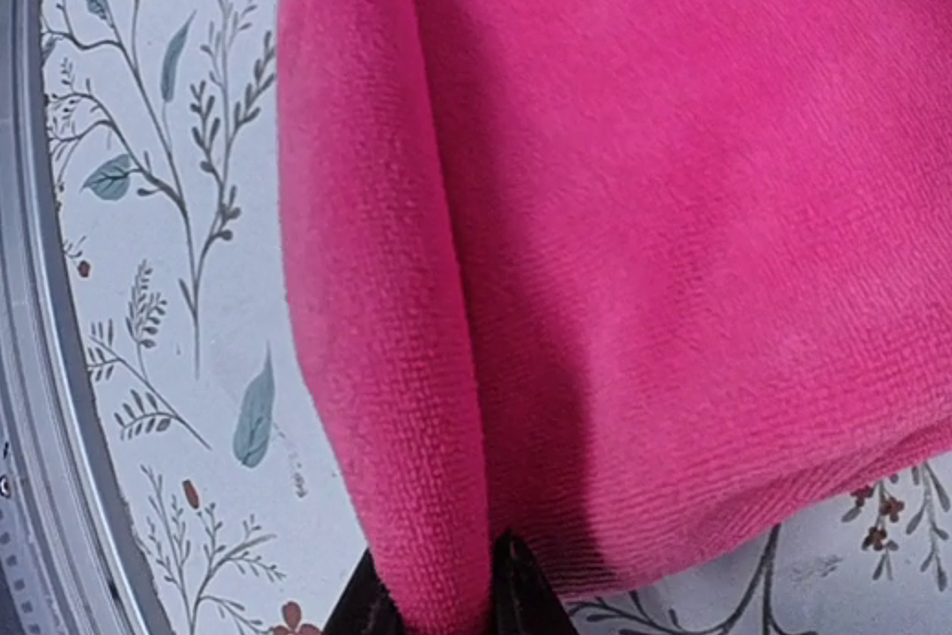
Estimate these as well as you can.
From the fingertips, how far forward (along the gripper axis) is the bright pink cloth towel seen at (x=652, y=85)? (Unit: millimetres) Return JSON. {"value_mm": 27}
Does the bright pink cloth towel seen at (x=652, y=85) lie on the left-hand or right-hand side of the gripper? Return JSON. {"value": "right"}
